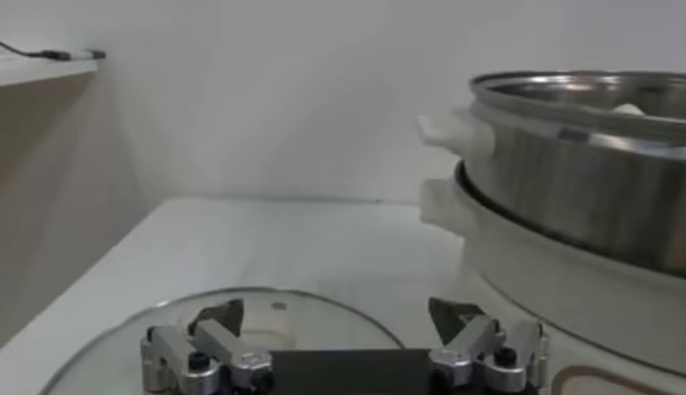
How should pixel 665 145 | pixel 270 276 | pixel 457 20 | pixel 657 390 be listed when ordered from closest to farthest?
pixel 665 145
pixel 657 390
pixel 270 276
pixel 457 20

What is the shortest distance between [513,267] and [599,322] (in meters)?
0.056

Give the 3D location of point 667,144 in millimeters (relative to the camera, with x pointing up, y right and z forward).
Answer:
(24, 145, 216)

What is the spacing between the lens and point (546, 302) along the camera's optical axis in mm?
284

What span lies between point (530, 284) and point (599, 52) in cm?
47.9

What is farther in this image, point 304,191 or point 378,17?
point 304,191

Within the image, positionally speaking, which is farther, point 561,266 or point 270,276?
point 270,276

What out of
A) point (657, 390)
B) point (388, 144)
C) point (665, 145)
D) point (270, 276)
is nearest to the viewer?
point (665, 145)

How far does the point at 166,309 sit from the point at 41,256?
0.493 meters

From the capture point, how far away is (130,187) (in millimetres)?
725

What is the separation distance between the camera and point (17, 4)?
63.5cm

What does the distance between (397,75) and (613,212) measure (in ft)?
1.499

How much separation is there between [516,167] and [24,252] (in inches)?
32.71

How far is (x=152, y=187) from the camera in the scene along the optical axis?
2.377ft

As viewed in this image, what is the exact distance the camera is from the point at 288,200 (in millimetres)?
714

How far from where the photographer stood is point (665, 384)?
250mm

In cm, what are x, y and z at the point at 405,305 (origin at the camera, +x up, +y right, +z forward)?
(-10.7, 6.1, 46.1)

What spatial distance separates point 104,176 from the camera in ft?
2.360

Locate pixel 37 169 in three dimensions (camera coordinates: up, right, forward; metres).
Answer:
(0.046, -0.499, 0.717)

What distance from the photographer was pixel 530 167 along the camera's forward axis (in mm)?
272

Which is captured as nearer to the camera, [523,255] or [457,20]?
[523,255]

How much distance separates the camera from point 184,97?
67.4 centimetres

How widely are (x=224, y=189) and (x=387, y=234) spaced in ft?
0.906
